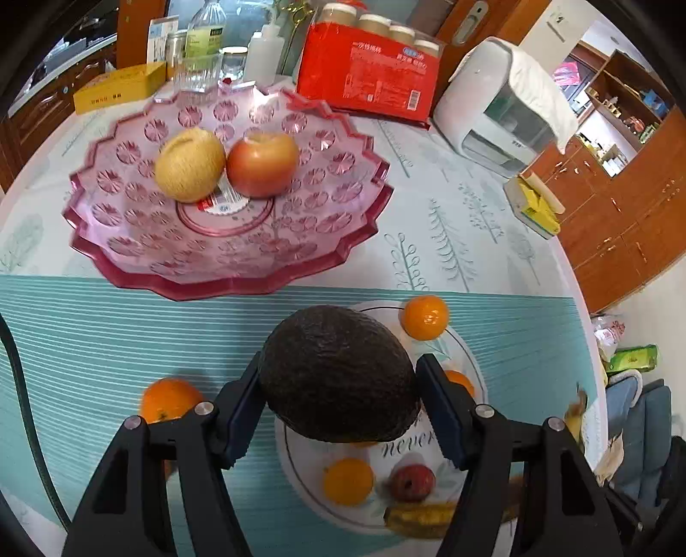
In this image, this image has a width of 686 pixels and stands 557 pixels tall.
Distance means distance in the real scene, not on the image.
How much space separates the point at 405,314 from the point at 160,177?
0.239 metres

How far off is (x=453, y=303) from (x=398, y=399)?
201 mm

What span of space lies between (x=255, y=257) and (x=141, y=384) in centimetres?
12.6

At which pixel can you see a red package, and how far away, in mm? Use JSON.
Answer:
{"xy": [369, 82], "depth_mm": 333}

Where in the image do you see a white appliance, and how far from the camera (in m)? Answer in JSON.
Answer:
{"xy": [502, 112], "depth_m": 0.356}

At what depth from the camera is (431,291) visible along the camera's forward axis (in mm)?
260

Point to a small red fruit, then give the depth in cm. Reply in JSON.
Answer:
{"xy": [413, 477], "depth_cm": 14.8}

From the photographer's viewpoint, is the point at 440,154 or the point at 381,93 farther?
the point at 440,154

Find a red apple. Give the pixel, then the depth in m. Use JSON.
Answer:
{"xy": [263, 164], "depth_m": 0.194}

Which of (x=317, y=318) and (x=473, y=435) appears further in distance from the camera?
(x=317, y=318)

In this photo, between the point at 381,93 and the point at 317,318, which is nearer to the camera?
the point at 317,318

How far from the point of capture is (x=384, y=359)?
0.090 meters

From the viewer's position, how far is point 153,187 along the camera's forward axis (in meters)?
0.187

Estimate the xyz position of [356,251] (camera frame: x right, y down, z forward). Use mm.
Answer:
(15, -37, 250)

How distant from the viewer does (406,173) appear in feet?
1.147

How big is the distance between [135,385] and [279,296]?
0.437ft

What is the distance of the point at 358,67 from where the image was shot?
1.007ft

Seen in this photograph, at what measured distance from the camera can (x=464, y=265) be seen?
29.8 centimetres

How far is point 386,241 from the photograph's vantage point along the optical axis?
269 millimetres

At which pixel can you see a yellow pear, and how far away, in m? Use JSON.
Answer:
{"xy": [190, 165], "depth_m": 0.166}

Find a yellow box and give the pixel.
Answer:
(118, 92)

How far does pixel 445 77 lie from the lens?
432mm

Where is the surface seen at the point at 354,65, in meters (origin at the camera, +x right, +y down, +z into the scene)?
(0.021, -0.355, 0.302)
